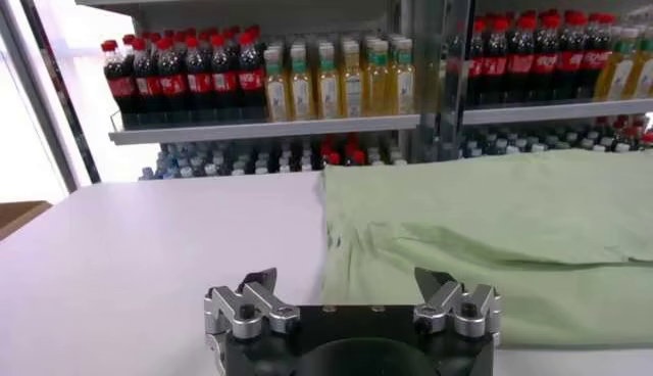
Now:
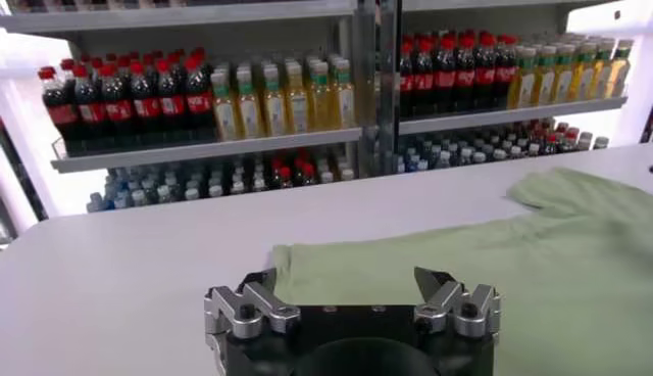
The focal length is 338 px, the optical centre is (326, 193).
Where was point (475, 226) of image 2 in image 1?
[575, 227]
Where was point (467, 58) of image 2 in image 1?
[550, 40]
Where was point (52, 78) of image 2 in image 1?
[114, 51]
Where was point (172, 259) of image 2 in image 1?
[209, 234]
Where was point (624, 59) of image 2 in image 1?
out of view
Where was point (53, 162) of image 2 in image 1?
[111, 134]
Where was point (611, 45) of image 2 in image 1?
out of view
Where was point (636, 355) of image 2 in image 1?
out of view
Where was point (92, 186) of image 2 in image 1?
[144, 160]
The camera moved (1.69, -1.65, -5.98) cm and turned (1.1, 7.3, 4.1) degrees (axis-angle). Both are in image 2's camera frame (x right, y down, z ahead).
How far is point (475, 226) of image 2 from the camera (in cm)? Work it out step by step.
Same point in image 1: (575, 227)
Lens distortion: small
Corrected for the turn = (575, 227) rotated by (-1.1, -7.3, -4.1) degrees = (516, 216)
Shift in x = 516 - 475 = 41 px
Pixels from centre = 516 - 326 = 190 px
Depth = (focal length × move right - pixels from centre × move ahead) / shift = (338 × 1.69 - 190 × (-5.98)) / 41 = (571.22 - (-1136.2)) / 41 = 1707.42 / 41 = 41.6 cm
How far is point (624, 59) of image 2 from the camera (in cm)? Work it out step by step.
Same point in image 1: out of view, so can't triangulate
Estimated depth ≈ 113.4 cm
